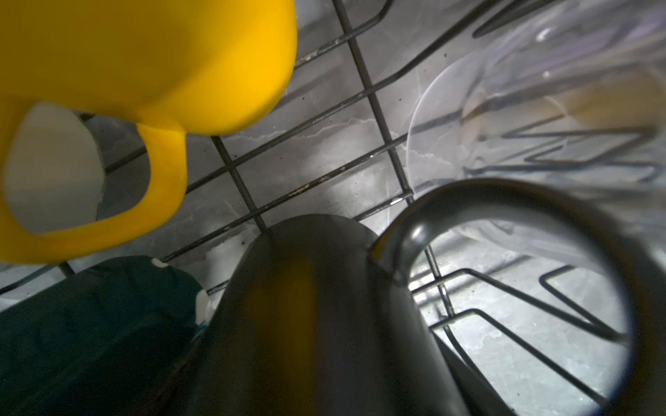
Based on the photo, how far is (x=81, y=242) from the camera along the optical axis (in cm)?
6.4

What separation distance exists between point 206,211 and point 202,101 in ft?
0.291

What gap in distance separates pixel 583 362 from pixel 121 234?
0.291m

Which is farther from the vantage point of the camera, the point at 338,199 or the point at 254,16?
the point at 338,199

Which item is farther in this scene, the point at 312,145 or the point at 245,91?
the point at 312,145

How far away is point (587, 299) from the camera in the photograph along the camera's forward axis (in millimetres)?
160

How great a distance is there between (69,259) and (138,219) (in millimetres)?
22

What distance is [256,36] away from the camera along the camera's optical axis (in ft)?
0.209

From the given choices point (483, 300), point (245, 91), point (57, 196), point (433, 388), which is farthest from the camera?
point (483, 300)

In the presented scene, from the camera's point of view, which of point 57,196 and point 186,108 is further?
point 57,196

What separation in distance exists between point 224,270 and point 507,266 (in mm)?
187

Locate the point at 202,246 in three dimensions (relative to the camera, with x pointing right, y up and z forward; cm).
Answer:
(-7.4, -2.1, 14.7)

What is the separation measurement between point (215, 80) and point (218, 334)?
6.5cm

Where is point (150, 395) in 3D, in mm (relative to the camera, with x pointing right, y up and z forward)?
(-46, -47, 64)

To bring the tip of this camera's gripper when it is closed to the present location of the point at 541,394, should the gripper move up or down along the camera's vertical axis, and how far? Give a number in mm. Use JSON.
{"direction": "down", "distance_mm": 78}

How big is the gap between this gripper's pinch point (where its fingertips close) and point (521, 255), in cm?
14.9

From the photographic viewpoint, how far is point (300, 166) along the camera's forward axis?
13.8 cm

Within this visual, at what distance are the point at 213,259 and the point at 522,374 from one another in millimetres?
234

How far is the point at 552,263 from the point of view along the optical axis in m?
0.155

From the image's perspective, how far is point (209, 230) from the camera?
14.6 centimetres

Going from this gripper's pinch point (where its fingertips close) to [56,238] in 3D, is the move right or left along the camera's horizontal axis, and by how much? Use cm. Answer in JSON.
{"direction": "left", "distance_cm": 6.6}

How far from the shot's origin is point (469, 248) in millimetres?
152

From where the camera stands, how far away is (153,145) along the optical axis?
88 mm

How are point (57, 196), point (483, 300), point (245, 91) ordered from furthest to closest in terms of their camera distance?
point (483, 300) → point (57, 196) → point (245, 91)

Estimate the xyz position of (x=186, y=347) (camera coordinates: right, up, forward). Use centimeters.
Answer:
(-6.3, -6.1, 11.0)

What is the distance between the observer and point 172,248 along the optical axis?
0.148m

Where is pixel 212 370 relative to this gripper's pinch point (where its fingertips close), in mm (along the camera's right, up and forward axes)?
(-25, 15, -39)
